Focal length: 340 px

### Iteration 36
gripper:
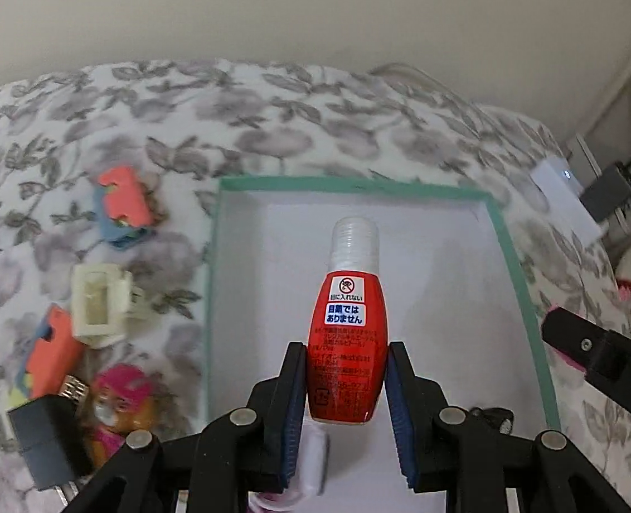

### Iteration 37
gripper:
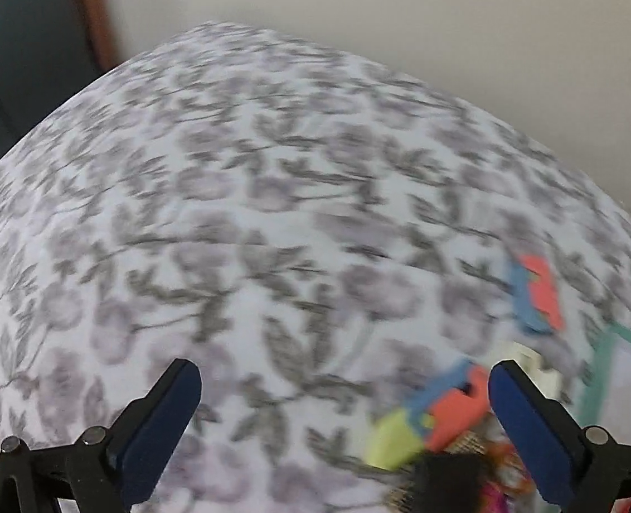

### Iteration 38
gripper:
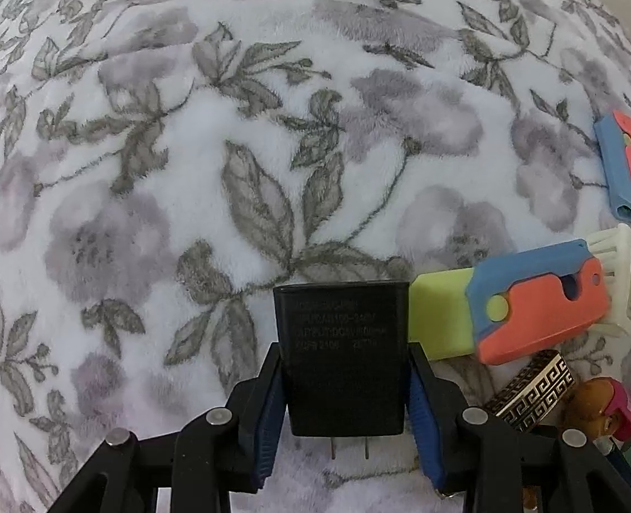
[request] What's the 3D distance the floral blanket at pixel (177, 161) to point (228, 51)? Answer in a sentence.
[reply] I'd say 6.7 centimetres.
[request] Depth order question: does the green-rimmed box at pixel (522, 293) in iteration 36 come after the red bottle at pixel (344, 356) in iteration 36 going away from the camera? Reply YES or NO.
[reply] YES
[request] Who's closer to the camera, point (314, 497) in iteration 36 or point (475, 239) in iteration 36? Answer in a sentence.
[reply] Point (314, 497) in iteration 36 sits closer.
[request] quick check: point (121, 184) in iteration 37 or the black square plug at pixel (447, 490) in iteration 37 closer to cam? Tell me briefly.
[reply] Closer: the black square plug at pixel (447, 490) in iteration 37
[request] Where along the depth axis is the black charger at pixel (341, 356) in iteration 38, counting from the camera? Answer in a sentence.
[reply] It's about 10.0 centimetres away.
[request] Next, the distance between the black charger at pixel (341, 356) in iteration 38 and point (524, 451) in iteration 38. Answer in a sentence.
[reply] My estimate is 5.9 centimetres.
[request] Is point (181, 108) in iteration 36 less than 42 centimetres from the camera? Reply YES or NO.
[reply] YES
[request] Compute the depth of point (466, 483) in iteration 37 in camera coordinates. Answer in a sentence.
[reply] Its depth is about 15.7 centimetres.
